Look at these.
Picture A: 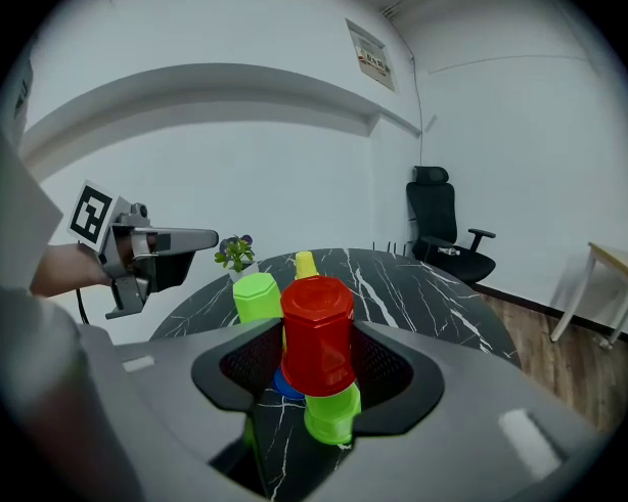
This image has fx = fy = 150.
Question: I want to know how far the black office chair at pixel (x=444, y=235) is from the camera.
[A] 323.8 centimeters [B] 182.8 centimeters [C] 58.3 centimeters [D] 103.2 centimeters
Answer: [D]

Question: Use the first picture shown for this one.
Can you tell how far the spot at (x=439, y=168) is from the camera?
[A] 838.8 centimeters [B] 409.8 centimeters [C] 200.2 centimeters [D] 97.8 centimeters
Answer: [D]

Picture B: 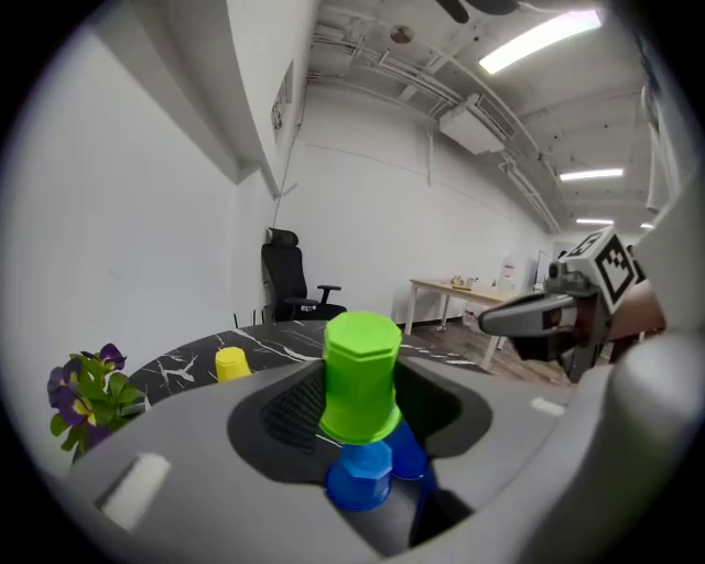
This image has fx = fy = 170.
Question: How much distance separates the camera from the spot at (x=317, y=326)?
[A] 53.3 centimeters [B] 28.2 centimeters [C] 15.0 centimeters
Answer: [A]

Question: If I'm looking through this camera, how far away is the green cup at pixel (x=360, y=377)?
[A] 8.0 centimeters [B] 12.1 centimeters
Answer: [A]

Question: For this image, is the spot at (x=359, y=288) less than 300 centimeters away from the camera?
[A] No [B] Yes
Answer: [B]

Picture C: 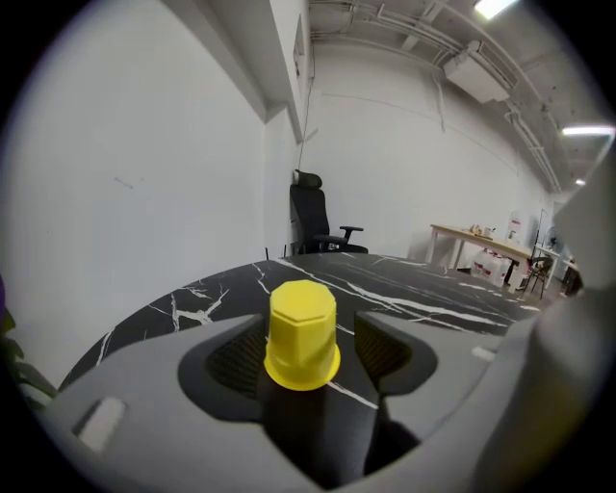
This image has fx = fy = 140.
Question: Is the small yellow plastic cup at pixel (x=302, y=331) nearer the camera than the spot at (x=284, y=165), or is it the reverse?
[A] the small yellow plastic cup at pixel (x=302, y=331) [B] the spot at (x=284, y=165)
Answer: [A]

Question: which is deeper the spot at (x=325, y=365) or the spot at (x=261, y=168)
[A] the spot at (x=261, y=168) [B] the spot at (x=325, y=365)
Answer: [A]

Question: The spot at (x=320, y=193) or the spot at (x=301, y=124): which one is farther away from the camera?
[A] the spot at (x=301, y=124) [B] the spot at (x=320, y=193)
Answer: [B]

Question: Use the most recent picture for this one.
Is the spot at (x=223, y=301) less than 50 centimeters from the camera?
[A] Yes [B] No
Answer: [A]

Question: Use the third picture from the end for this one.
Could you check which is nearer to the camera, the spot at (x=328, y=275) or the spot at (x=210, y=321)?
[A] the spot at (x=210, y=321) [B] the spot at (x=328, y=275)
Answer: [A]

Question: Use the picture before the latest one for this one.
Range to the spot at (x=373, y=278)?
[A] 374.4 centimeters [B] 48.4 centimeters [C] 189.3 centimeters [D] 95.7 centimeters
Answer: [C]

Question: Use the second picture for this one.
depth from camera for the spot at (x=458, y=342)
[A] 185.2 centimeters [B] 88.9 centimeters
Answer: [A]

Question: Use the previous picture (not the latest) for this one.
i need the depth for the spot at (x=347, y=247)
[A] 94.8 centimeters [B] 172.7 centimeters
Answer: [B]

